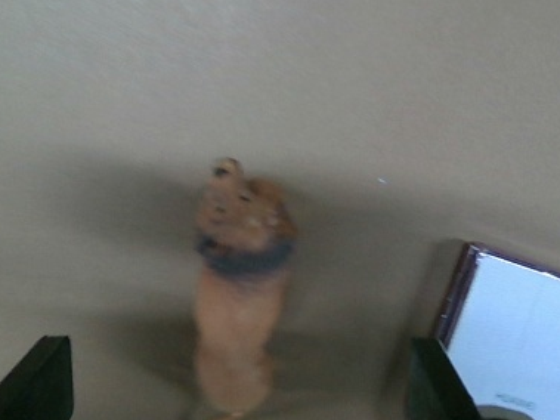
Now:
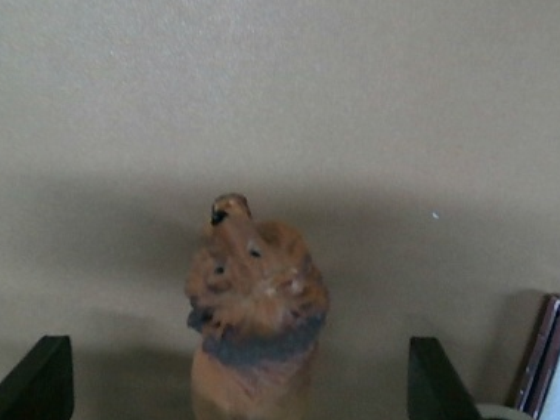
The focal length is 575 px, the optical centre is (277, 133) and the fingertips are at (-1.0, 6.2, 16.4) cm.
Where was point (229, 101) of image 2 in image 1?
[222, 88]
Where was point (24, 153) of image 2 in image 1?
[59, 126]
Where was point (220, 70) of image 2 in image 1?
[216, 64]
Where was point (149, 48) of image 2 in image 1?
[160, 45]
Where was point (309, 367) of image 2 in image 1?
[282, 286]
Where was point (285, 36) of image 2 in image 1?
[268, 38]
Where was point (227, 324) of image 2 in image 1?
[223, 245]
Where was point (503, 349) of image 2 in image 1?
[430, 284]
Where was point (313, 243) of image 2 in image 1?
[287, 197]
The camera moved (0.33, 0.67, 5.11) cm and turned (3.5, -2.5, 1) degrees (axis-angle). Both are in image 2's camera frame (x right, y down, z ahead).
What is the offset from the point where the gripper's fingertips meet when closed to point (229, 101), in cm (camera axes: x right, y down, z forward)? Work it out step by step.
In image 1: (222, 88)
Lens distortion: small
Without the rotation = (222, 88) rotated by (-3.5, 2.5, -1) degrees = (247, 124)
Parallax in y = 124 - 101 = 23 px
Pixels from centre = 124 - 133 = -9 px
Depth = (focal length * move down - pixels from centre * move ahead) / parallax = (575 * 0.67 - (-9) * 5.11) / 23 = (385.25 - (-45.99)) / 23 = 431.24 / 23 = 18.7 cm
Right of the camera = (x - centre x) * depth / focal length = (229 - 277) * 18.7 / 575 = -1.6 cm
Down from the camera = (y - centre y) * depth / focal length = (101 - 133) * 18.7 / 575 = -1.0 cm
Offset = (right, down, depth) - fingertips = (-1.6, -1.0, 18.7) - (-1.0, 6.2, 16.4) = (-0.6, -7.2, 2.3) cm
Between the fingers? no
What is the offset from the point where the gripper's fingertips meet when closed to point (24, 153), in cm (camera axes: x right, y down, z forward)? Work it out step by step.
In image 1: (59, 126)
Lens distortion: small
Without the rotation = (59, 126) rotated by (-3.5, 2.5, -1) degrees = (87, 165)
Parallax in x = 87 - 24 = 63 px
Pixels from centre = 87 - 277 = -190 px
Depth = (focal length * move right - pixels from centre * move ahead) / parallax = (575 * 0.33 - (-190) * 5.11) / 63 = (189.75 - (-970.9)) / 63 = 1160.65 / 63 = 18.4 cm
Right of the camera = (x - centre x) * depth / focal length = (24 - 277) * 18.4 / 575 = -8.1 cm
Down from the camera = (y - centre y) * depth / focal length = (153 - 133) * 18.4 / 575 = 0.6 cm
Offset = (right, down, depth) - fingertips = (-8.1, 0.6, 18.4) - (-1.0, 6.2, 16.4) = (-7.1, -5.6, 2.0) cm
Between the fingers? no
